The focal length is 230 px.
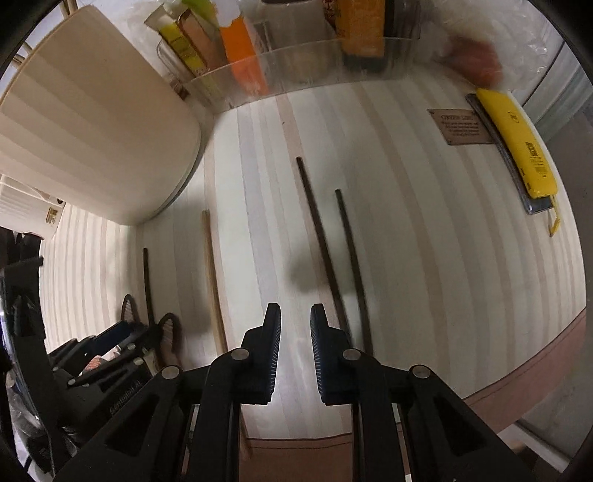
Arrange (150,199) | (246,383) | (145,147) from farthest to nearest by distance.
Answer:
(150,199) > (145,147) > (246,383)

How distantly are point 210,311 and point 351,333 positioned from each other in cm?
11.6

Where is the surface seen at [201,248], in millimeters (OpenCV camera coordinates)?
(-84, -1, 192)

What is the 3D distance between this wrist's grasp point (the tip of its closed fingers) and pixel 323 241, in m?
0.068

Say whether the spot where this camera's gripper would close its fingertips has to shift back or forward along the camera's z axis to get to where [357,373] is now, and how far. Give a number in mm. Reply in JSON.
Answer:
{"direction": "back", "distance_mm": 64}

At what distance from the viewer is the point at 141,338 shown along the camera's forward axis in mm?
146

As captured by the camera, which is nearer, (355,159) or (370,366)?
(370,366)

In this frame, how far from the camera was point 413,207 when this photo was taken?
0.170m

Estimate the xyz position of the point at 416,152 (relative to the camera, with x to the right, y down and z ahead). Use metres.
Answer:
(0.111, -0.090, 0.176)

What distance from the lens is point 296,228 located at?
0.601 feet

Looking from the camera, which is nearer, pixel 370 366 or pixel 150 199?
pixel 370 366

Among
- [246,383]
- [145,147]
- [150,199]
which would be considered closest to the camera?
[246,383]

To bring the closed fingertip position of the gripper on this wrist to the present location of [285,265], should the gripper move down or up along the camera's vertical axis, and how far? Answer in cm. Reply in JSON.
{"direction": "up", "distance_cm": 2.4}

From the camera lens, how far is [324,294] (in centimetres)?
17.1

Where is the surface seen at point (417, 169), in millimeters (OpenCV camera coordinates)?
(108, -71, 174)

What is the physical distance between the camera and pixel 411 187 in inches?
6.79

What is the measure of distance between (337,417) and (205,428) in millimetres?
153

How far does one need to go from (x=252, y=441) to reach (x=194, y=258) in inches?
7.18

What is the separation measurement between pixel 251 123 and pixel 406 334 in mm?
242

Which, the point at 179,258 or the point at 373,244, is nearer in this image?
the point at 373,244

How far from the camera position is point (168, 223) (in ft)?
0.660

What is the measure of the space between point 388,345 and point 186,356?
0.575 ft

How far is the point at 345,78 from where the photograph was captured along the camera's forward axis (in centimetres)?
19.6

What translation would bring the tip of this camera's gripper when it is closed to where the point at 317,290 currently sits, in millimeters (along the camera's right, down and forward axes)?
(15, -6, 44)

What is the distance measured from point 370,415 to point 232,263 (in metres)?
0.161

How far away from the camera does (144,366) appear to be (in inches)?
4.21

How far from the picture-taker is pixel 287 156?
195 millimetres
